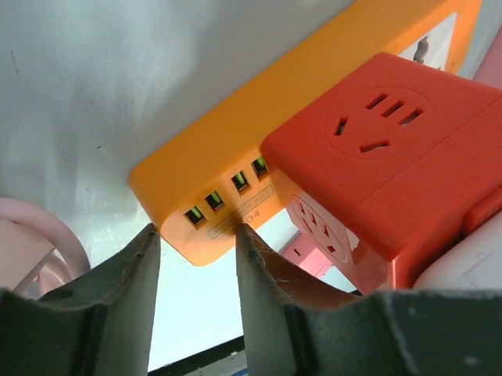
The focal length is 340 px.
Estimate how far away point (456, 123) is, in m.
0.090
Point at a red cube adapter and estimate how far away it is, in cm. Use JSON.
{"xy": [399, 160], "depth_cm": 9.1}
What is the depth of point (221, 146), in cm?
12.6
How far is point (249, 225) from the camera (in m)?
0.147
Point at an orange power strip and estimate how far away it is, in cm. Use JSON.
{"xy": [203, 189], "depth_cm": 12.2}
